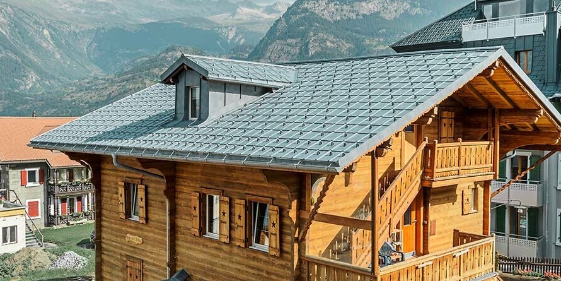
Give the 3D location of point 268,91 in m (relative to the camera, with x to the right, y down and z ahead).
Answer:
(-0.32, -1.39, 17.00)

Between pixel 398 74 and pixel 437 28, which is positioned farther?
pixel 437 28

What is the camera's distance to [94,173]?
1987 cm

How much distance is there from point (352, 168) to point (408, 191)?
277 centimetres

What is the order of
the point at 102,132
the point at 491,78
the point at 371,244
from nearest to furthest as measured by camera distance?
1. the point at 371,244
2. the point at 491,78
3. the point at 102,132

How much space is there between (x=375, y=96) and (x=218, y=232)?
5.67 metres

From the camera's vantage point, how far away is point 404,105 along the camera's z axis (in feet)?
39.5

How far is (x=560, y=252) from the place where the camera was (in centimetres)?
3186

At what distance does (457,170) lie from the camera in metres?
14.8

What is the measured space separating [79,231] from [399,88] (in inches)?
1658

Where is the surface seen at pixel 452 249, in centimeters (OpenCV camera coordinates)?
(408, 259, 1384)

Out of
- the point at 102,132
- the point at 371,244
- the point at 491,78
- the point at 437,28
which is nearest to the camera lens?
the point at 371,244

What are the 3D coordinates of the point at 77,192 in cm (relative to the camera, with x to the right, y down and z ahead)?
(-1806, 463, 5414)

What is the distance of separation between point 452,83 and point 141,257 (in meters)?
11.0

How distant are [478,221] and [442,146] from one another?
5706 millimetres

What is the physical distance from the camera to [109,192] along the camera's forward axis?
19765mm

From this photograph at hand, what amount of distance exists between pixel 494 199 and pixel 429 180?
22.0 meters

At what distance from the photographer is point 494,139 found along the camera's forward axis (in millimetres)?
16226

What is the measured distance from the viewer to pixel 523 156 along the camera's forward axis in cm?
3329

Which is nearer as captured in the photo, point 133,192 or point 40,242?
point 133,192

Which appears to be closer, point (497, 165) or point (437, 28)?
point (497, 165)

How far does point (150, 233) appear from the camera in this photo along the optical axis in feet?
58.7

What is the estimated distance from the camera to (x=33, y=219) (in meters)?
52.8
